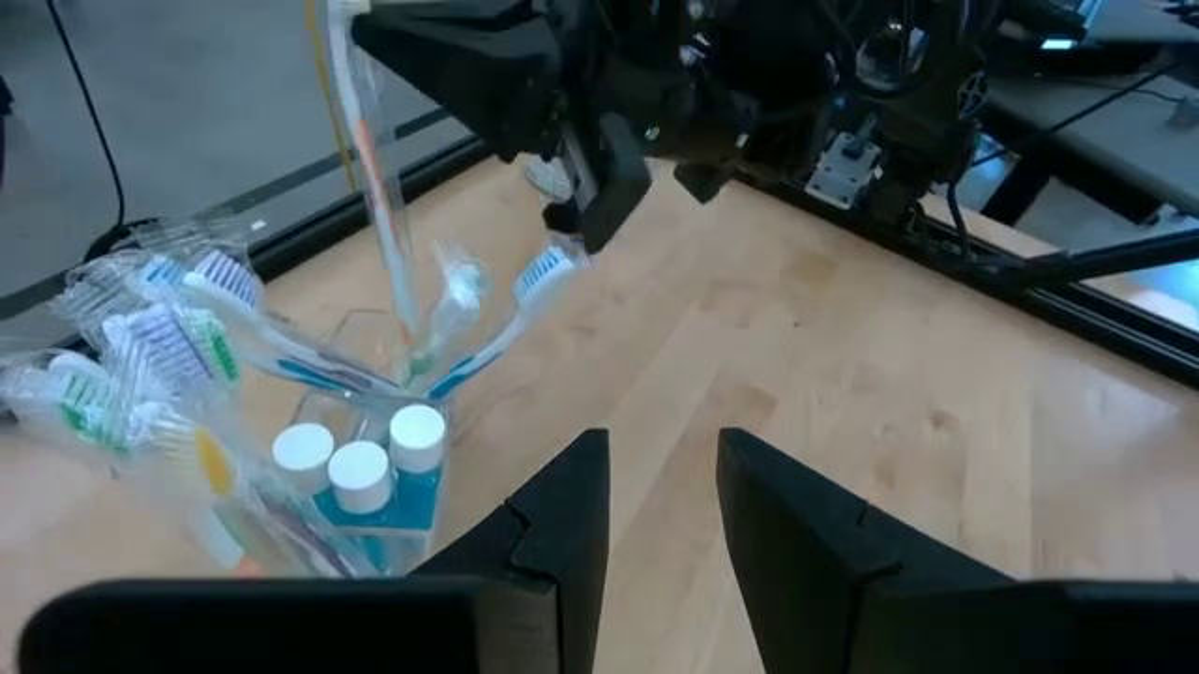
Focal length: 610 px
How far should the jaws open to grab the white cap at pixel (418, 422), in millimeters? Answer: My estimate is 21 millimeters.
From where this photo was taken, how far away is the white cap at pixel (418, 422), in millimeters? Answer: Somewhere near 253 millimeters.
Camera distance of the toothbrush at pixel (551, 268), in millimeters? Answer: 233 millimeters.
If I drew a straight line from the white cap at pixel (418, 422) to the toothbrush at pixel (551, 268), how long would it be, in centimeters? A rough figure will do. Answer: Somewhere around 9 centimeters.
